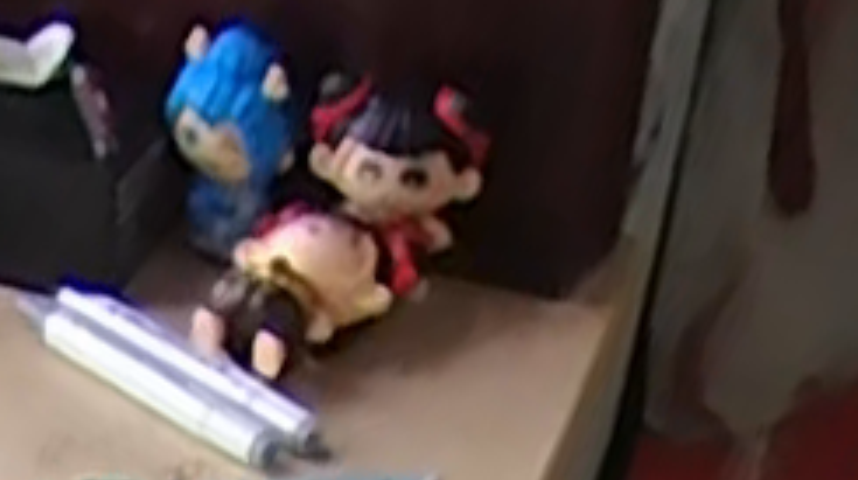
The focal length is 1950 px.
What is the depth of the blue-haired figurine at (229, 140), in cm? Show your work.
Edges: (198, 24), (224, 260)
True size ≈ 10.2 cm
Apparent size = √((224 − 198)² + (260 − 24)²) = 237 px
Distance from the camera = focal length × true size ÷ apparent size = 1950 × 10.2 ÷ 237 = 83.9 cm
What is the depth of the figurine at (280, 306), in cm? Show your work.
Edges: (198, 347), (374, 237)
True size ≈ 8.3 cm
Apparent size = √((374 − 198)² + (347 − 237)²) = 208 px
Distance from the camera = focal length × true size ÷ apparent size = 1950 × 8.3 ÷ 208 = 77.8 cm
